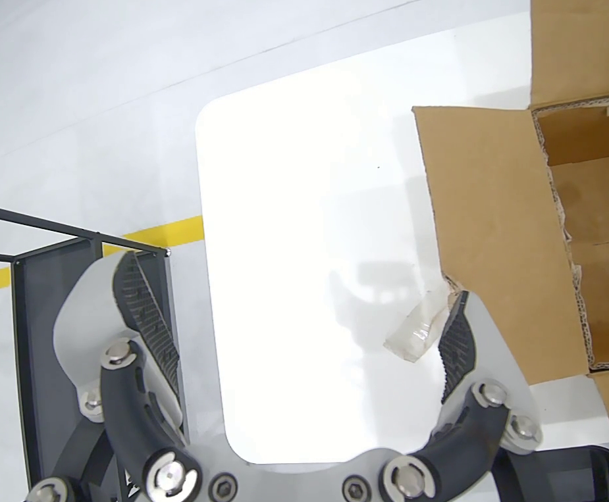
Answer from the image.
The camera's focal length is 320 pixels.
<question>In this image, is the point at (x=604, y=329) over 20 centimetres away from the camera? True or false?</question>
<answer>True</answer>
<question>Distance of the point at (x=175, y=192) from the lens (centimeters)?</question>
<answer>124.4 centimetres</answer>
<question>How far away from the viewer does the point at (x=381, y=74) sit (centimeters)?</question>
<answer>49.4 centimetres</answer>
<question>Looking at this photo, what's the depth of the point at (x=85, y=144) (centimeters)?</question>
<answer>139.2 centimetres</answer>
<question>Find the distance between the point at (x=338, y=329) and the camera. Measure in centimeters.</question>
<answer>44.6 centimetres</answer>
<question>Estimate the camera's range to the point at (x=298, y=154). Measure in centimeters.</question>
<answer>50.1 centimetres</answer>
